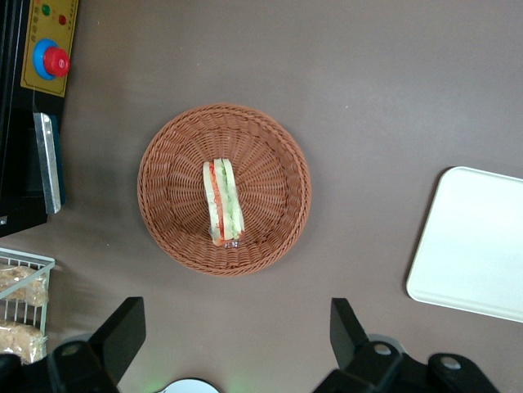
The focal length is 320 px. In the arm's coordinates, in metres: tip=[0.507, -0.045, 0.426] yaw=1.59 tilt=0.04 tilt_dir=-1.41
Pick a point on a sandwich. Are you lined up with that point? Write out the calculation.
Sandwich: pixel (223, 202)
Spot straight below the gripper: (265, 189)
Offset right in the image ≈ -0.064 m
Offset up in the image ≈ -0.009 m
Image right, in the arm's axes = (cos(yaw), sin(yaw)) = (cos(1.59), sin(1.59)) = (-0.019, 1.000)
Image up, in the arm's axes = (-sin(yaw), cos(yaw)) = (-1.000, -0.019)
Move = offset right × image right + offset up × image up = -0.064 × (-0.019, 1.000) + (-0.009) × (-1.000, -0.019) = (0.010, -0.064) m
Goal = tip + move = (0.507, -0.045) + (0.010, -0.064) = (0.517, -0.109) m
Length of the move = √(0.010² + (-0.064)²) = 0.065 m
Lined up (within 0.02 m)? 0.065 ≥ 0.02, so no
